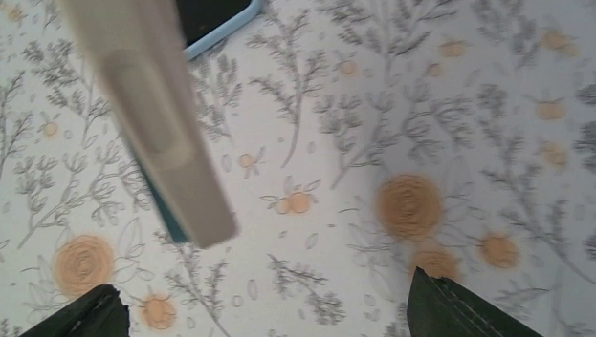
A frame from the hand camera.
Operator: From this vantage point, how far off is the surface at (x=525, y=76) (centimeters)? Leave out the unit.
Robot: 26.4
Operator: From this vantage point, how far off is the surface at (x=115, y=93) (centimeters)? Leave out the unit.
Robot: 6.7
Operator: From this vantage point, how far off is the surface at (x=14, y=323) (centimeters)? Leave out the unit.
Robot: 24.2
Operator: From this vantage point, how far off is the surface at (x=87, y=322) (centimeters)? Leave out the unit.
Robot: 7.5
Operator: From this vantage point, how far off is the surface at (x=200, y=177) (centimeters)? Leave out the unit.
Robot: 8.6
Operator: From this vantage point, how far off is the surface at (x=444, y=271) (centimeters)? Leave out the unit.
Robot: 24.4
